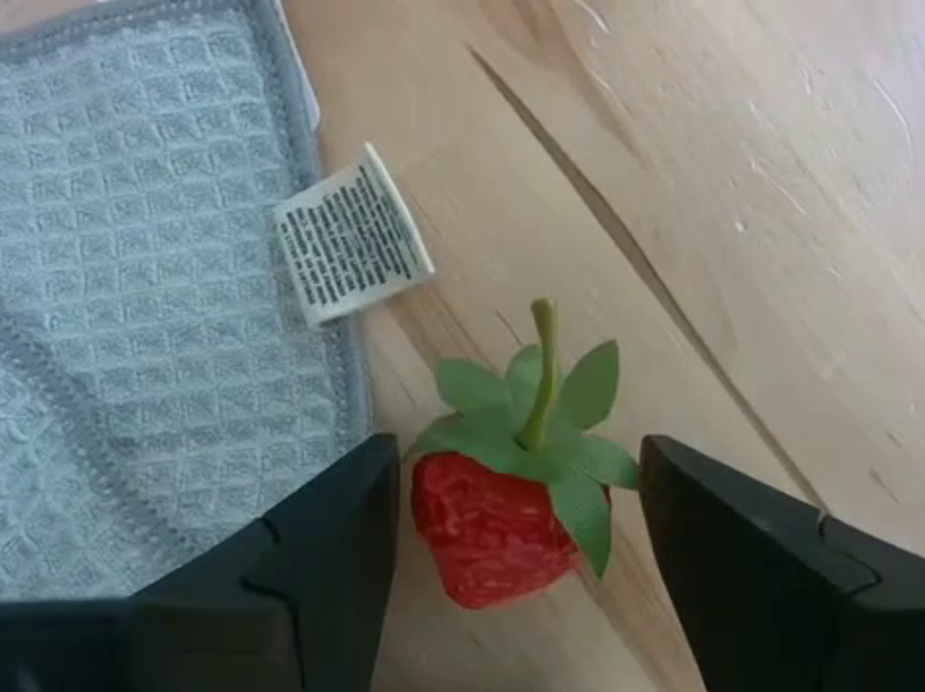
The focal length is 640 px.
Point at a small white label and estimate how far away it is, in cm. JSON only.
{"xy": [354, 249], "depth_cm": 11.6}
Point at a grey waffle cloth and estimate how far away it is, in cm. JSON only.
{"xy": [105, 397], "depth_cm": 11.7}
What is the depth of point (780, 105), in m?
0.126
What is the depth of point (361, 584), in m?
0.077
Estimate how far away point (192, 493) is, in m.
0.113
